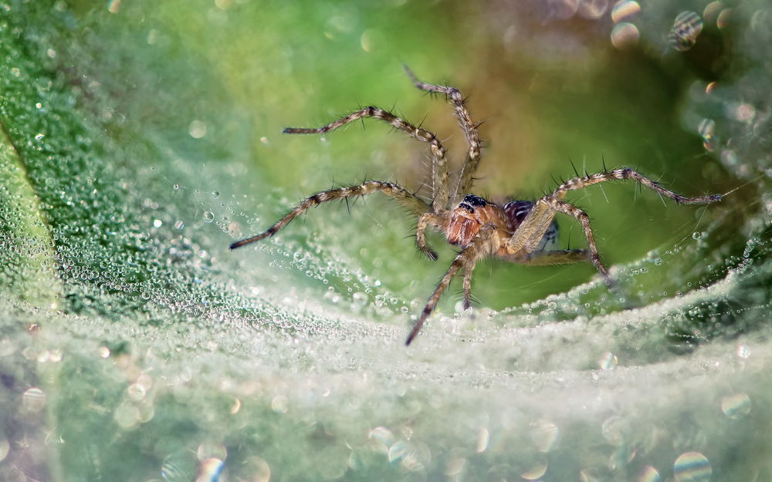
Looking through the camera, the spider at 473,212 is about 3.8 centimeters away.
As the crow flies, the spider at 473,212 to the spot at pixel 46,378 is 2.0 centimeters.
As the crow flies, the spot at pixel 586,132 to the spot at pixel 400,281 is 1.2 centimeters.
The range from the camera to the spot at pixel 46,378 is 2.7 centimeters.
